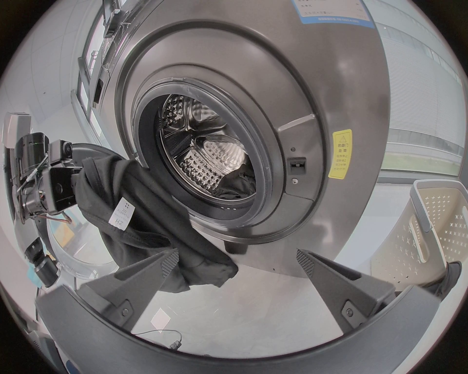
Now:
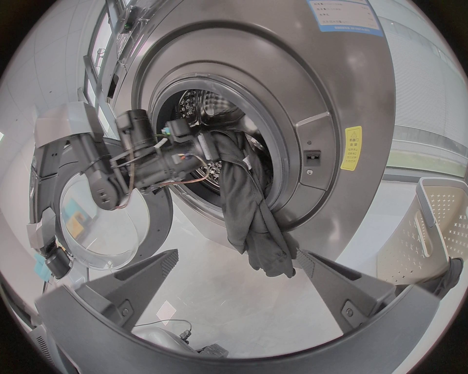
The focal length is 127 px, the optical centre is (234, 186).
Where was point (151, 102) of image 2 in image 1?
[132, 108]
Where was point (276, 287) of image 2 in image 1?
[267, 296]
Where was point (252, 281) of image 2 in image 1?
[242, 290]
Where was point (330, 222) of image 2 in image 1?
[321, 230]
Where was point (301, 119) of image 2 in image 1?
[283, 123]
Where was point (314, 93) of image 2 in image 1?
[296, 94]
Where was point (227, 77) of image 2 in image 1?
[203, 80]
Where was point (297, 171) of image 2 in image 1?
[281, 180]
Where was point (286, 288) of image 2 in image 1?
[277, 297]
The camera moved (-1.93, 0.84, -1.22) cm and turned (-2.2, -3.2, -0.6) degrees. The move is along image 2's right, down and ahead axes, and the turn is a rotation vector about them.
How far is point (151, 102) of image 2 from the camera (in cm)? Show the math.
In image 1: (132, 108)
Lens distortion: too large to triangulate
Estimated depth ≈ 20.1 cm
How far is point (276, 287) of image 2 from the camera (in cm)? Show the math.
In image 1: (267, 296)
Lens distortion: too large to triangulate
Estimated depth ≈ 38.4 cm
